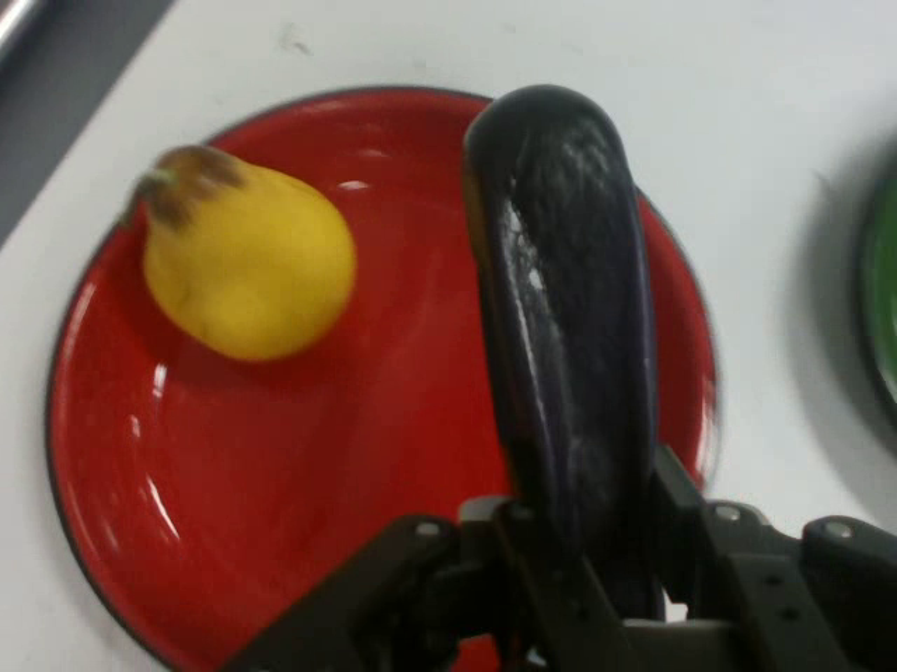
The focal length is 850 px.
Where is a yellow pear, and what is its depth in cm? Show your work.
Position in the image: (250, 259)
Edge pixels: (147, 226), (348, 299)
Size in pixels = sqrt((348 - 147)^2 + (299 - 226)^2) = 214 px
Actual size ≈ 7.9 cm
Distance = focal length * actual size / size in pixels = 850 * 7.9 / 214 = 31.4 cm
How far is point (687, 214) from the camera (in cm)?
36.5
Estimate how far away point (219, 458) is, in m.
0.331
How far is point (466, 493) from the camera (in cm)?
32.8
